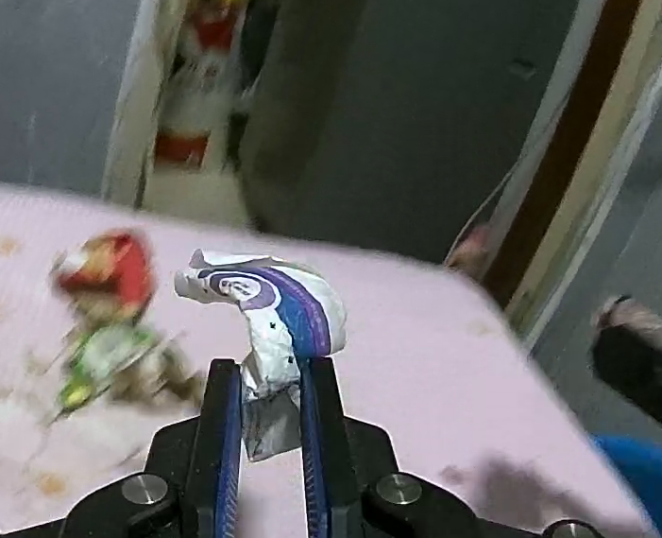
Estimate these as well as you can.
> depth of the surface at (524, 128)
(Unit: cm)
Around 122.2cm.
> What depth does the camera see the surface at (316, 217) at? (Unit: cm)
I'd say 120.9cm.
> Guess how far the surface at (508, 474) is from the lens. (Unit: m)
0.243m, roughly.
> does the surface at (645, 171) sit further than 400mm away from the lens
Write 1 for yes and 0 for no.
1
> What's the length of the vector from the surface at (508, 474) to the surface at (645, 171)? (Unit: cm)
They're about 80.5cm apart.
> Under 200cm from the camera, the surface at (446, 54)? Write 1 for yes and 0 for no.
1
